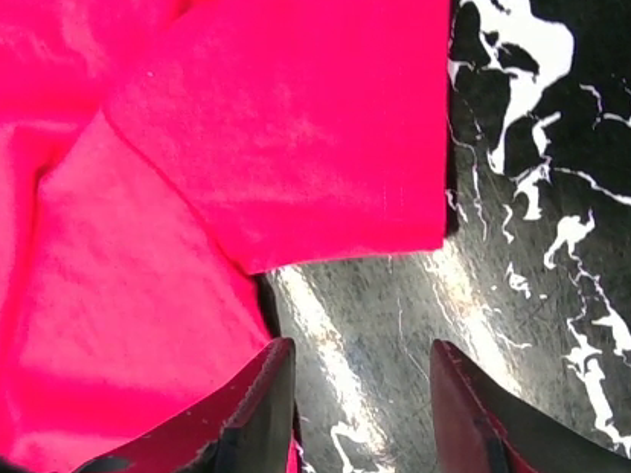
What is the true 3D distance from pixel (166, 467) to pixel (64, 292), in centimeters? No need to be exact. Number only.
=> 27
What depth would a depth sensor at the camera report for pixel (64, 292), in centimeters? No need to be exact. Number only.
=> 32
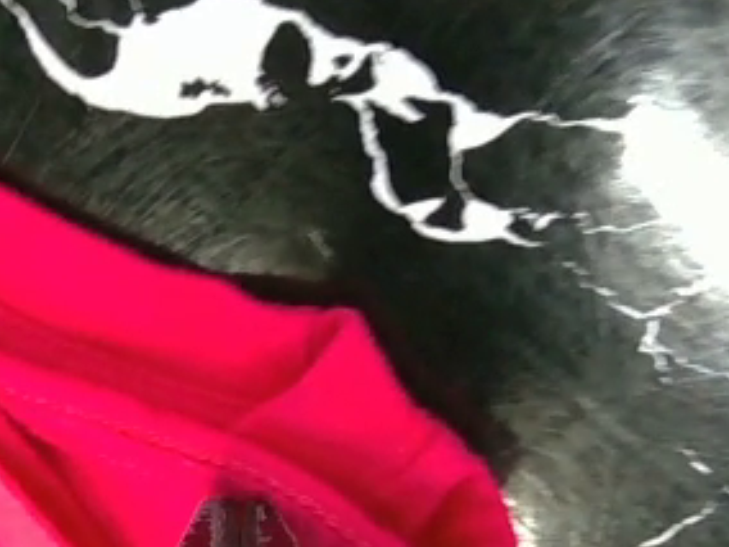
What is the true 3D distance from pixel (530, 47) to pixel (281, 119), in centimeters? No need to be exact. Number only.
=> 3
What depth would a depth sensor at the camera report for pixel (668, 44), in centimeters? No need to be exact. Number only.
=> 13
